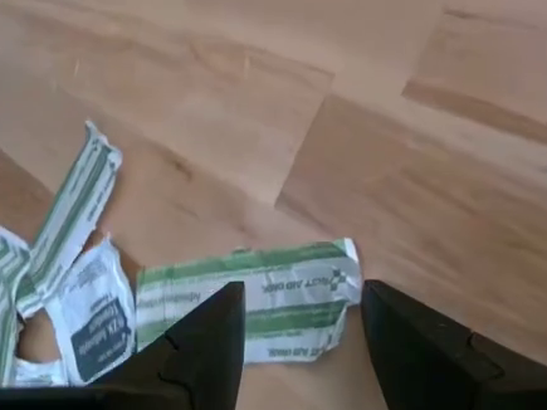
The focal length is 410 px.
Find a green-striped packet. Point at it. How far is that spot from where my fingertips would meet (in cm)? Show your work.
Where the fingertips would meet: pixel (310, 296), depth ≈ 10.9 cm
Green-striped packet: pixel (302, 281), depth ≈ 10.9 cm
Ahead = object depth - fingertip depth = 10.9 - 10.9 = 0.0 cm
Right of the fingertips ≈ -0.2 cm
Down from the fingertips ≈ -0.4 cm
Straight-line distance = √(ahead² + right² + down²) = √(0.0² + (-0.2)² + (-0.4)²) = 0.4 cm
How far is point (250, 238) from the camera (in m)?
0.12
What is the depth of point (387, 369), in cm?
8.9
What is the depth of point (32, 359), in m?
0.16
